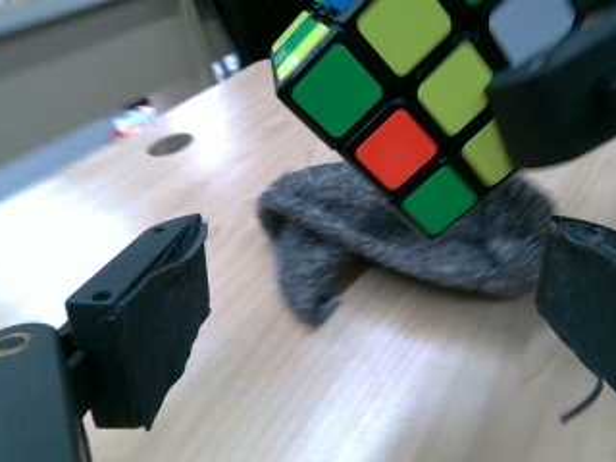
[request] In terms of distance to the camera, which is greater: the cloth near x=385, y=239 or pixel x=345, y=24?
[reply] the cloth near x=385, y=239
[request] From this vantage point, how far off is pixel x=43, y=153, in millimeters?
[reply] 1465 mm
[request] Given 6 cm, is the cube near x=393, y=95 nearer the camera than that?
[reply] no
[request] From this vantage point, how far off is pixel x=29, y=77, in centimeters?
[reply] 136.0 cm
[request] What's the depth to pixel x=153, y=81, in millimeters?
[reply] 1703 mm
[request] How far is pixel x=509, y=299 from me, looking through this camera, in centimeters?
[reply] 21.3 cm
